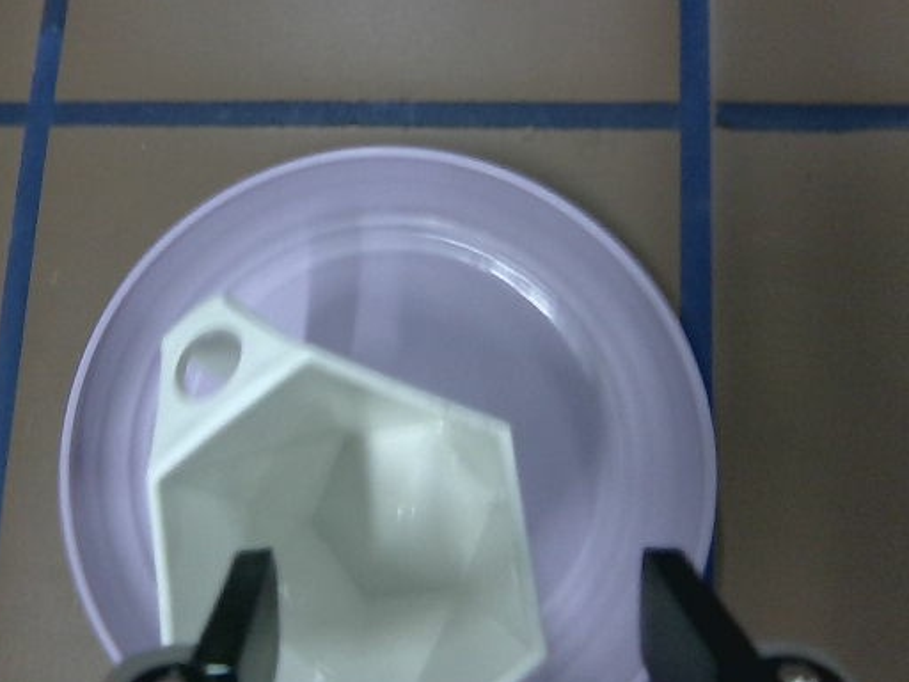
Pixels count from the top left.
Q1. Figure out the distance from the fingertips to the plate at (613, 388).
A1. Roughly 11.2 centimeters.

